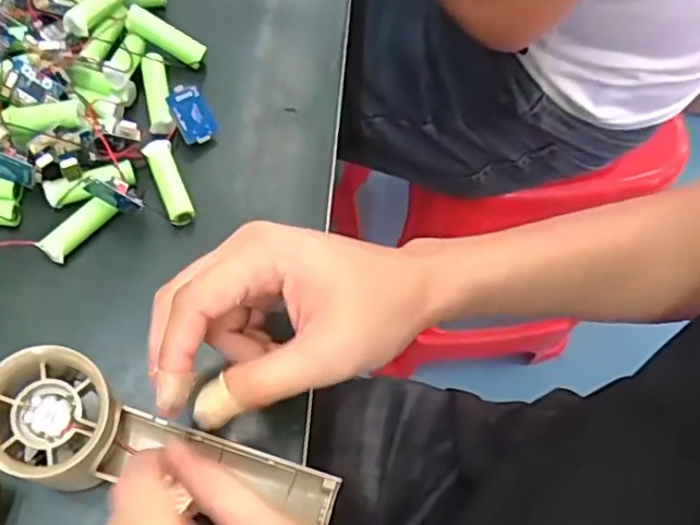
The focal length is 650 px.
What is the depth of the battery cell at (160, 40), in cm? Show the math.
Endpoints: (126, 13), (203, 60)
Actual span ≈ 5.5 cm
Span in pixels = √((203 − 126)² + (60 − 13)²) = 90 px
Distance = focal length × actual span ÷ span in pixels = 650 × 5.5 ÷ 90 = 39.7 cm
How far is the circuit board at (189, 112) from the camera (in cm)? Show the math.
Endpoints: (179, 85), (204, 144)
Actual span ≈ 3.7 cm
Span in pixels = √((204 − 179)² + (144 − 85)²) = 64 px
Distance = focal length × actual span ÷ span in pixels = 650 × 3.7 ÷ 64 = 37.6 cm
